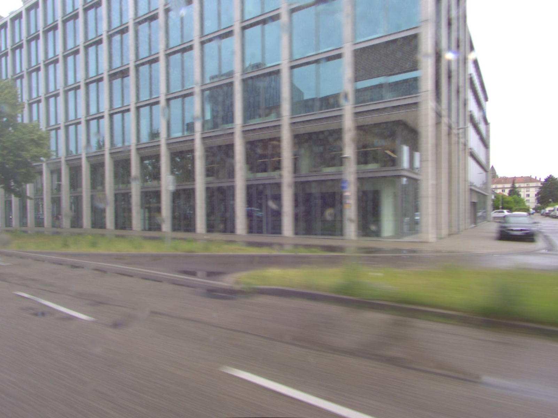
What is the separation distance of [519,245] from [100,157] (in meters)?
33.1

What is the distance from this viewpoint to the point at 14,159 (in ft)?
62.7

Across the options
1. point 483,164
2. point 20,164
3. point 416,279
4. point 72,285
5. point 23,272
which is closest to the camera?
point 416,279

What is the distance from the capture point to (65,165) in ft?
114

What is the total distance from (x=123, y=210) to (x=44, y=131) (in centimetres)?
1662

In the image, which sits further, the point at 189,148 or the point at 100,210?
the point at 100,210

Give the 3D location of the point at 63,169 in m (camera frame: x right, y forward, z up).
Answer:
(-22.62, 34.87, 4.03)

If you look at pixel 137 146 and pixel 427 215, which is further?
pixel 137 146

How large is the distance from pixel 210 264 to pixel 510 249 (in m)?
13.6

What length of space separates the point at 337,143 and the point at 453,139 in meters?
8.62

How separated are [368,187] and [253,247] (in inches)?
412

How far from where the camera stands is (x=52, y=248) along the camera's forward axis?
14351 mm

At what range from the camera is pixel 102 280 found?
8.08 meters

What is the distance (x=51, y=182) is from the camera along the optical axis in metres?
37.0

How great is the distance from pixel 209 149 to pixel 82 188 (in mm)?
21197

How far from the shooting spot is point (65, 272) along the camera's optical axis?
888 cm

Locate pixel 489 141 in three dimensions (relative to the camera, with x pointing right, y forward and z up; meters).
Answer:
(33.07, 55.87, 10.12)

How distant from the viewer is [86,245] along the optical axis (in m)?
14.8

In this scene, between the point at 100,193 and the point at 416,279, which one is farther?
the point at 100,193

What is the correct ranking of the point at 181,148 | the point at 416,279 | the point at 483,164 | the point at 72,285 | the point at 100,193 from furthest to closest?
the point at 483,164, the point at 100,193, the point at 181,148, the point at 72,285, the point at 416,279

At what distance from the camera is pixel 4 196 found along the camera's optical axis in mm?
41821

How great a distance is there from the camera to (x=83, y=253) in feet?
43.7

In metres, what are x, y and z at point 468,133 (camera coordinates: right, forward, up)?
(16.50, 30.93, 6.31)
